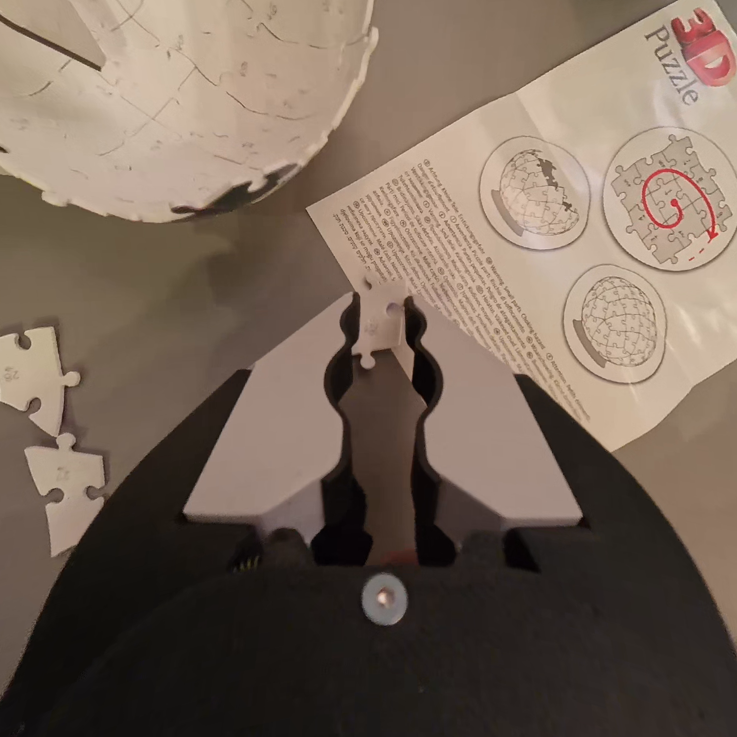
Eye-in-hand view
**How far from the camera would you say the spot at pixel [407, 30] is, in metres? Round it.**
0.15 m

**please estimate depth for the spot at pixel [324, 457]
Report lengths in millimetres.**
75 mm

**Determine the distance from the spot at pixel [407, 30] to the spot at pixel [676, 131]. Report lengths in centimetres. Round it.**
13 cm

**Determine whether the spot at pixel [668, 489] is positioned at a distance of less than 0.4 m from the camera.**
Yes

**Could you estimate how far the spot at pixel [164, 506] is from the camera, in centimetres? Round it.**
7 cm

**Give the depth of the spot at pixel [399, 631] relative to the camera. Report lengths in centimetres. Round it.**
5 cm

